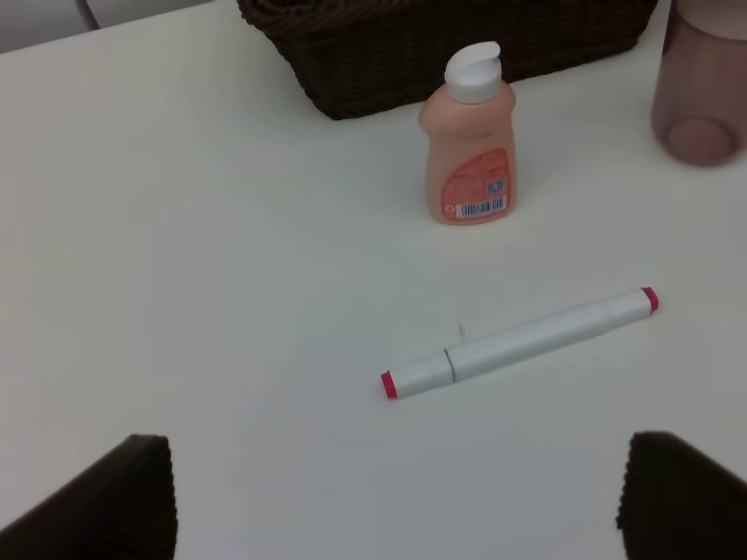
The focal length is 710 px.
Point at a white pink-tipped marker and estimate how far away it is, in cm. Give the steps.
Pixel: (518, 341)
Edge pixels: (384, 388), (658, 297)
Apparent span = sqrt((658 - 384)^2 + (388 - 297)^2) = 289 px
Actual span ≈ 15.7 cm
Distance from the camera = focal length * actual span / apparent span = 710 * 15.7 / 289 = 38.6 cm
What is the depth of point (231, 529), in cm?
35.2
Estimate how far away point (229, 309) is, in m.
0.43
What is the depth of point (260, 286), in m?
0.43
